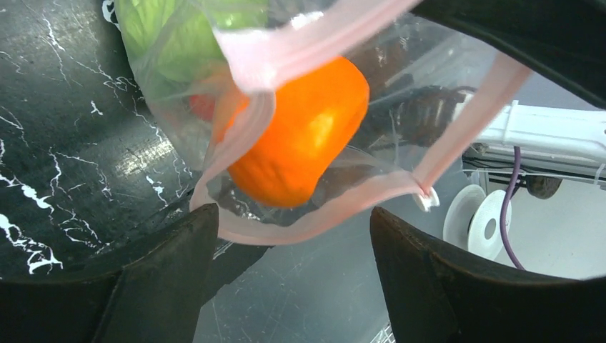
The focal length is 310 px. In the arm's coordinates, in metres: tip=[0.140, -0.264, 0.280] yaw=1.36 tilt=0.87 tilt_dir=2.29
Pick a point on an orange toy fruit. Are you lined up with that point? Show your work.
Orange toy fruit: at (276, 173)
Spot straight below the gripper: (163, 149)
Offset right in the picture ≈ -0.016 m (as if seen from straight overhead; perspective puts the point's pixel right of the landing spot)
Offset up in the picture ≈ 0.024 m (as if seen from straight overhead; perspective puts the point's pixel below the landing spot)
Picture right, in the arm's axes = (cos(yaw), sin(yaw)) = (cos(1.36), sin(1.36)) = (0.209, 0.978)
Picture up, in the arm's axes = (-sin(yaw), cos(yaw)) = (-0.978, 0.209)
Move = offset right × picture right + offset up × picture up = -0.016 × (0.209, 0.978) + 0.024 × (-0.978, 0.209) = (-0.027, -0.011) m
New position = tip + move = (0.140, -0.264) + (-0.027, -0.011) = (0.113, -0.275) m
Distance to move = √((-0.027)² + (-0.011)²) = 0.029 m
Lined up (within 0.02 m)? 0.029 ≥ 0.02, so no
